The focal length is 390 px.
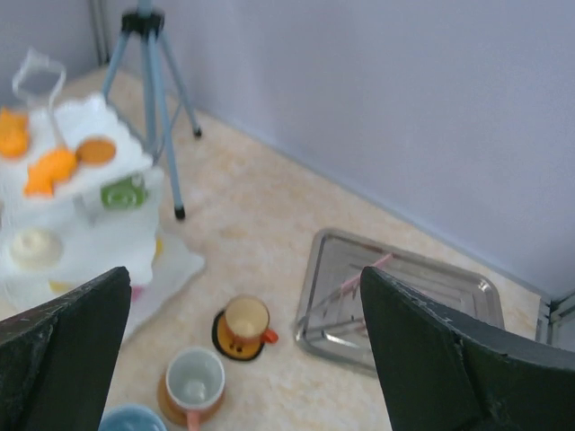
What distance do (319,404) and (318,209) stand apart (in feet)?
1.218

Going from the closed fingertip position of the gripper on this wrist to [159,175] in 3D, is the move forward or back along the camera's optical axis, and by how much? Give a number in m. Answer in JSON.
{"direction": "forward", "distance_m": 0.308}

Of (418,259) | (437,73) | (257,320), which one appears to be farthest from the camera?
(418,259)

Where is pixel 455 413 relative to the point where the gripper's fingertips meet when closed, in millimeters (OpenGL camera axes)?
(51, -20, 65)

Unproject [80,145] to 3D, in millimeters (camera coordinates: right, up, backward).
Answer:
(-230, 78, -412)

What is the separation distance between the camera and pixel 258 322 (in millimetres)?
542

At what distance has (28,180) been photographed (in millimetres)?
366

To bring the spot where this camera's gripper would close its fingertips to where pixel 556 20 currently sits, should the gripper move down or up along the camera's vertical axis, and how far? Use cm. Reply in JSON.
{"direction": "up", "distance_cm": 28.1}

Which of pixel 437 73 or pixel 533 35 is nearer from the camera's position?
pixel 533 35

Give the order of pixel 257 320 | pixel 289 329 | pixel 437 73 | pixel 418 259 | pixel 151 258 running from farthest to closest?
pixel 418 259
pixel 437 73
pixel 289 329
pixel 257 320
pixel 151 258

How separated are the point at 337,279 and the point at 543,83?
427 mm

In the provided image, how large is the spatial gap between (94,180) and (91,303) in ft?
1.065

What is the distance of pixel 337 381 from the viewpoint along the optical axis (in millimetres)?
574

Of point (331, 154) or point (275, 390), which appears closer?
point (275, 390)

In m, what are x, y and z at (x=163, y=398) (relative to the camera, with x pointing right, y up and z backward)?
(-0.161, -0.238, -0.490)

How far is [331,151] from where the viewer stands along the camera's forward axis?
0.841 m

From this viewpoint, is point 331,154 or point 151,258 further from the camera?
point 331,154

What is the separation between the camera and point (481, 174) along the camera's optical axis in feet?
2.347

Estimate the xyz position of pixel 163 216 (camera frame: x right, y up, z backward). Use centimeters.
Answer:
(-22.7, -0.2, -69.6)

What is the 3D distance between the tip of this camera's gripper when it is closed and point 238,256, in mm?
536

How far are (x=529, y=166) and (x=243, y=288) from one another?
512mm

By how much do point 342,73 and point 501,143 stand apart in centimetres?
29.6

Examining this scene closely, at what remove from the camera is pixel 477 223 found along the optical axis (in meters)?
0.773

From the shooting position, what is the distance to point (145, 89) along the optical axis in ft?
2.046

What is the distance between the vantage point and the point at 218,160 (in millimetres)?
823

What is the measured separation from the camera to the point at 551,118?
2.011 feet

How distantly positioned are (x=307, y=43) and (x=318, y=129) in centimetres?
17.3
